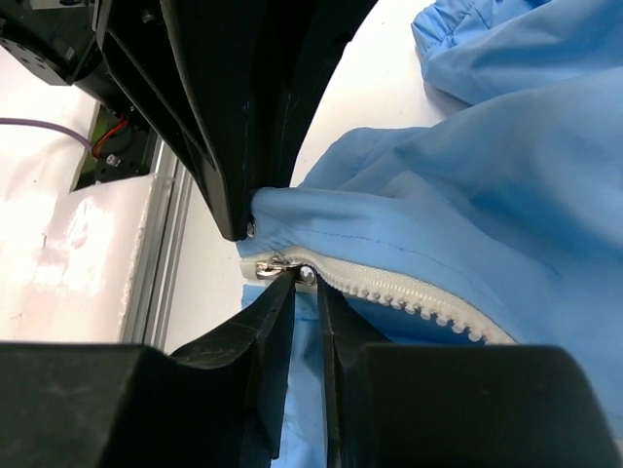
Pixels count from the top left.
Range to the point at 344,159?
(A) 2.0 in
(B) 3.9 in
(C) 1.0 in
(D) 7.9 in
D
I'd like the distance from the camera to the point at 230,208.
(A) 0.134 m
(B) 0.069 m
A
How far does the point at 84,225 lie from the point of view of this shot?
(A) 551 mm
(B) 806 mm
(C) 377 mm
C
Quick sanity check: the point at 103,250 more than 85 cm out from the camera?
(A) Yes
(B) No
B
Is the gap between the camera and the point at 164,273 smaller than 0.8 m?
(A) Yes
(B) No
A
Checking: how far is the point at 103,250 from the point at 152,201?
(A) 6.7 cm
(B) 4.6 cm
A
